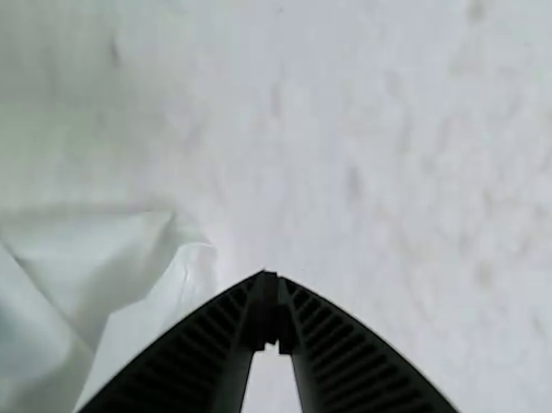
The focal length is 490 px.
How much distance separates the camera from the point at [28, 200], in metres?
about 0.197 metres
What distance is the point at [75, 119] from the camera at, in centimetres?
about 19.2 centimetres
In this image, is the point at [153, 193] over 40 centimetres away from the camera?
no
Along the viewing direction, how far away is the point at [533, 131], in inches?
about 7.4 inches
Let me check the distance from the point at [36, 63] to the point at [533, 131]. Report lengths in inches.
about 7.5 inches
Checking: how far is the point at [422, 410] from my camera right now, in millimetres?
about 84 millimetres
